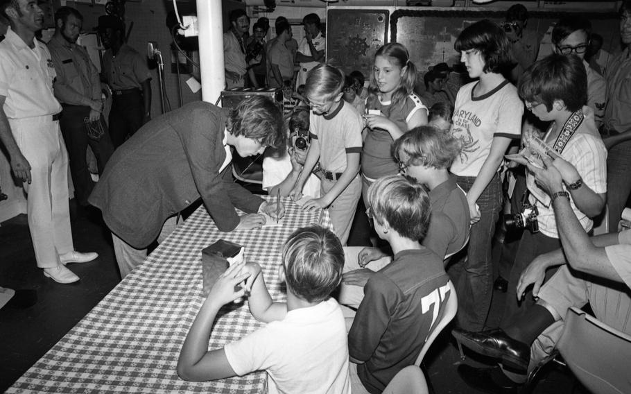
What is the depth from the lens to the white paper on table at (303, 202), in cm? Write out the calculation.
Opposite edges: (295, 202), (315, 197)
Physical size across the view ~ 13.1 cm
Size in the image = sqrt((315 - 295)**2 + (202 - 197)**2) = 21 px
Focal length ~ 430 px
Depth = focal length * physical size / size in the image = 430 * 13.1 / 21 = 268.2 cm
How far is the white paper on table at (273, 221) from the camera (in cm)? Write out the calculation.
Opposite edges: (262, 214), (282, 225)
Physical size across the view ~ 12.6 cm
Size in the image = sqrt((282 - 262)**2 + (225 - 214)**2) = 23 px
Depth = focal length * physical size / size in the image = 430 * 12.6 / 23 = 235.6 cm
